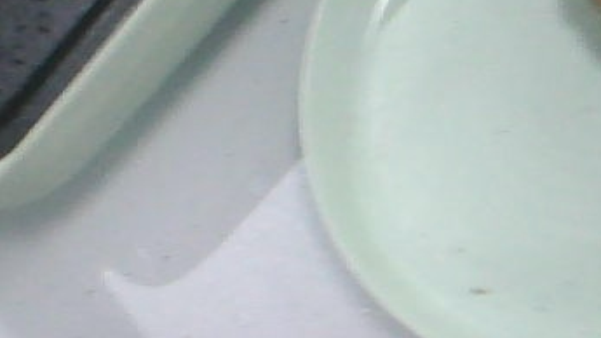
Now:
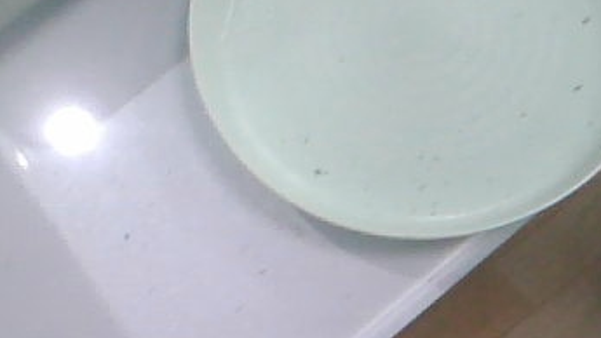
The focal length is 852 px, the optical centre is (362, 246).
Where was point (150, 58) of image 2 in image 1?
[263, 163]
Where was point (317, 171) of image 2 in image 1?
[475, 290]
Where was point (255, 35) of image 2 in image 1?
[379, 121]
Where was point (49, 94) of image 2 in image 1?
[159, 221]
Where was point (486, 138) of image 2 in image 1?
out of view
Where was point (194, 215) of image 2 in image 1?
out of view
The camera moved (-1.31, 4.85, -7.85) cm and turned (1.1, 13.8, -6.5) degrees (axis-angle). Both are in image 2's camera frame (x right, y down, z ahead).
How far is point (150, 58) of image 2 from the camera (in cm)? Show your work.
Same point in image 1: (263, 163)
Lens distortion: small
Corrected for the turn = (263, 163) rotated by (-1.1, -13.8, 6.5) degrees = (56, 152)
Parallax in x = 56 - 150 = -94 px
Pixels from centre = 56 - 362 = -306 px
Depth = (focal length * move right - pixels from centre * move ahead) / parallax = (852 * (-1.31) - (-306) * (-7.85)) / (-94) = (-1116.12 - 2402.1) / (-94) = -3518.22 / (-94) = 37.4 cm
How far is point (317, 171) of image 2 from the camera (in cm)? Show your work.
Same point in image 1: (475, 290)
Lens distortion: small
Corrected for the turn = (475, 290) rotated by (-1.1, -13.8, 6.5) degrees = (263, 307)
Parallax in y = 307 - 171 = 136 px
Pixels from centre = 307 - 246 = 61 px
Depth = (focal length * move down - pixels from centre * move ahead) / parallax = (852 * 4.85 - 61 * (-7.85)) / 136 = (4132.2 - (-478.85)) / 136 = 4611.05 / 136 = 33.9 cm
